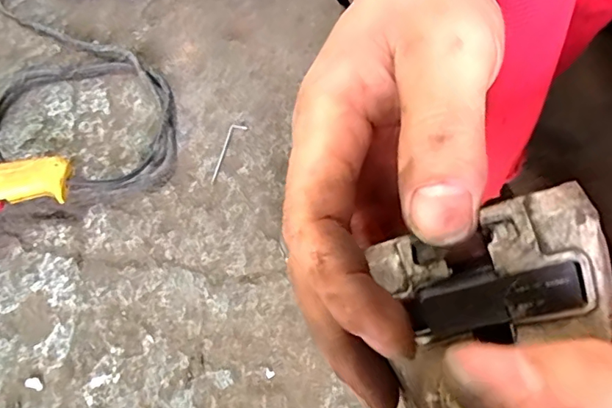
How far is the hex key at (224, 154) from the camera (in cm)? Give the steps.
Endpoints: (246, 125), (210, 183)
Real size ≈ 7.7 cm
Apparent size = sqrt((246 - 210)^2 + (183 - 125)^2) = 68 px
Focal length ≈ 500 px
Depth = focal length * real size / apparent size = 500 * 7.7 / 68 = 56.6 cm
